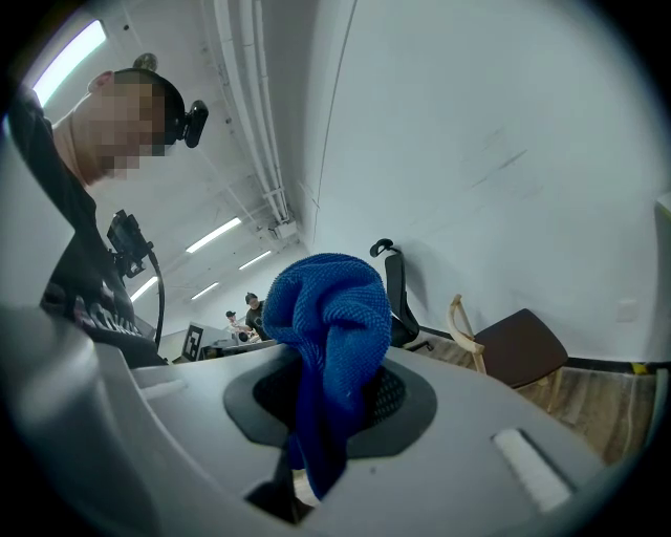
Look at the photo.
Prompt: depth of the spot at x=327, y=162
No need to be exact.
Response: 1.5 metres

Prompt: distance from camera to the spot at x=460, y=223? No need to be exact.
Response: 0.7 metres

Prompt: From where this photo was taken, how far away is the spot at x=286, y=212? No need to be exact.
Response: 3.4 metres

Prompt: dist the spot at x=370, y=177 to the spot at x=327, y=162? No need to be exact.
Response: 0.6 metres

Prompt: Could you check which is nearer to the camera, the spot at x=372, y=214 or the spot at x=370, y=177?
Response: the spot at x=370, y=177

Prompt: Less than 0.56 metres from the camera: is that where the spot at x=447, y=333 is?
Response: no

Prompt: Measure how far the spot at x=372, y=214 and the spot at x=374, y=241 are from each other. No need to be exact.
Response: 0.3 metres

